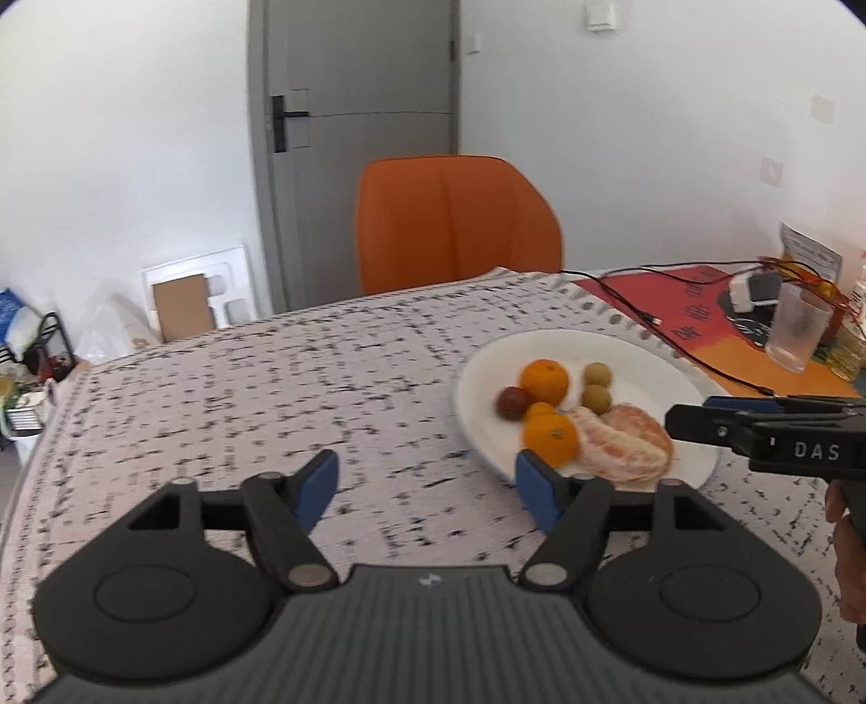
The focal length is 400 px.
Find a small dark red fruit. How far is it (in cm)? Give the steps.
Position in the image: (512, 402)
Edge pixels: (503, 418), (520, 388)
Size in the image = √((520 - 503)² + (418 - 388)²) = 34 px
True size ≈ 2.6 cm
Depth = focal length × true size / size in the image = 400 × 2.6 / 34 = 30.6 cm
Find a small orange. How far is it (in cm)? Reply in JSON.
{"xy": [551, 436], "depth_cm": 24.4}
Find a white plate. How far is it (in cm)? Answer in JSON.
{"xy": [648, 382], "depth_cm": 31.4}
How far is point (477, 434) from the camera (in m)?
0.254
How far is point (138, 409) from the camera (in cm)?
30.8
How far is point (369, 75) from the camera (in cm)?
129.9
